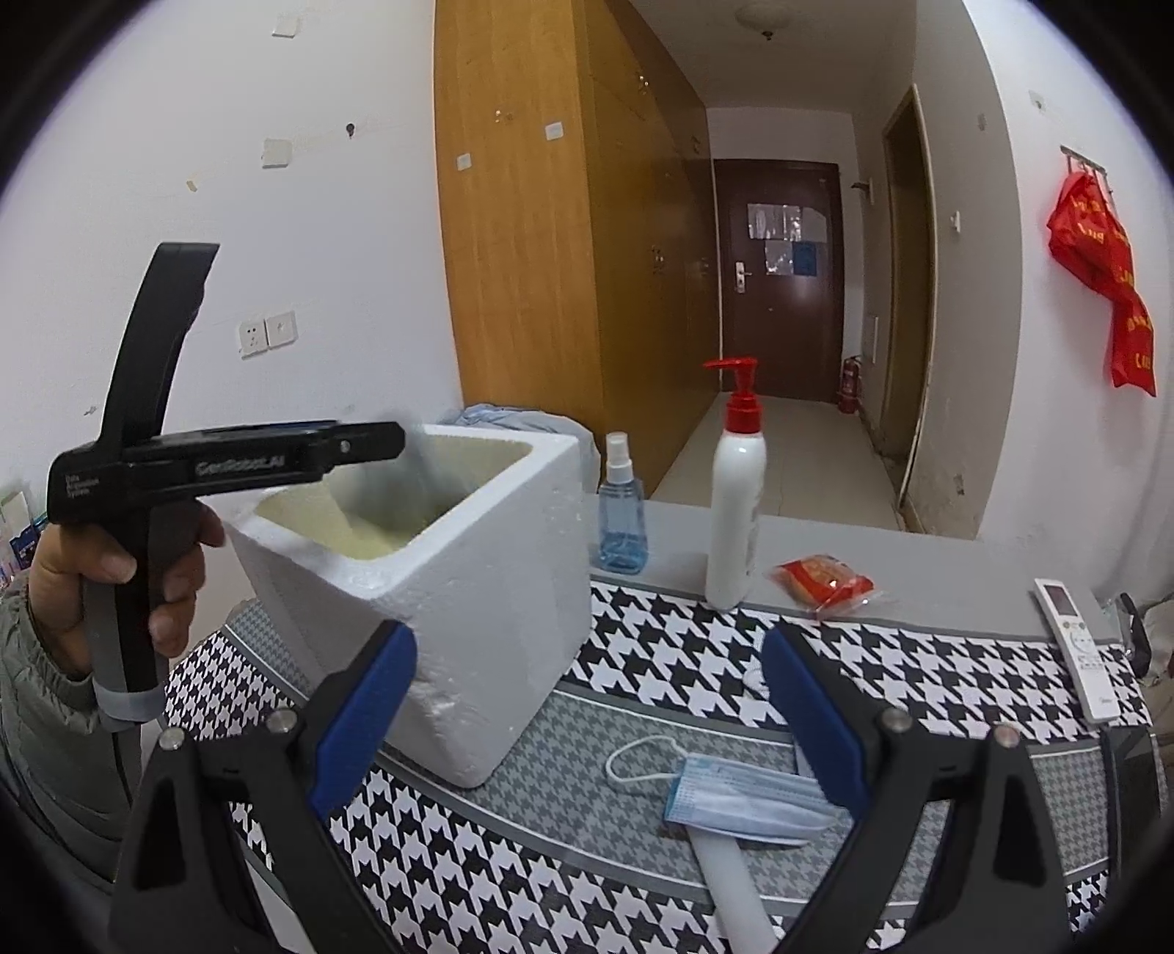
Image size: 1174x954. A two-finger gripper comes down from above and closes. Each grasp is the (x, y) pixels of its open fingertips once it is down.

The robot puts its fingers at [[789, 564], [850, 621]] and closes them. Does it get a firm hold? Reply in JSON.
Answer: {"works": true}

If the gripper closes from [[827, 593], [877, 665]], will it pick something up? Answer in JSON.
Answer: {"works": false, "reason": "finger_hits_object"}

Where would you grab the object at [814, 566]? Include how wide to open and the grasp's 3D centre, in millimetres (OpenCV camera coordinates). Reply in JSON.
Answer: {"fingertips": [[806, 617], [883, 593]], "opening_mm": 88, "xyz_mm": [220, 90, 329]}

